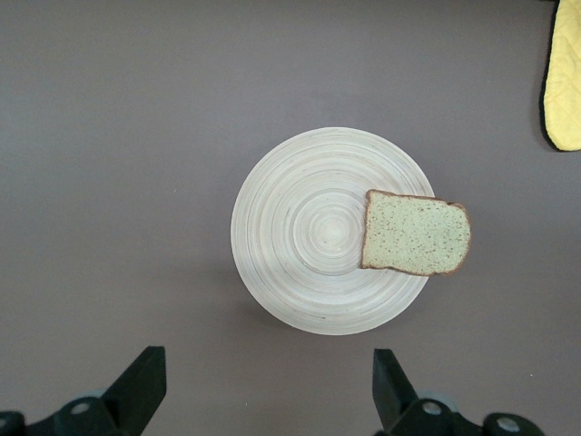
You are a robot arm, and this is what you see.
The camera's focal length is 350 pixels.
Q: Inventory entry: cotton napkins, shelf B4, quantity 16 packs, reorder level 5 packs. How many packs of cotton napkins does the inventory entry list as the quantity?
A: The entry lists a quantity of 16 packs.
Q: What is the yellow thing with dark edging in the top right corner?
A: It looks like a piece of yellow quilted fabric with a black border, only partly in view.
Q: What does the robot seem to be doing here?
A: It seems to be placing food on a plate or picking it up from there, though its gripper isn't holding anything visible.
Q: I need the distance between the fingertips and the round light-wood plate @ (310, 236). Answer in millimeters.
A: 371
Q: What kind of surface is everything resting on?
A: Everything is resting on a plain, smooth grey surface.
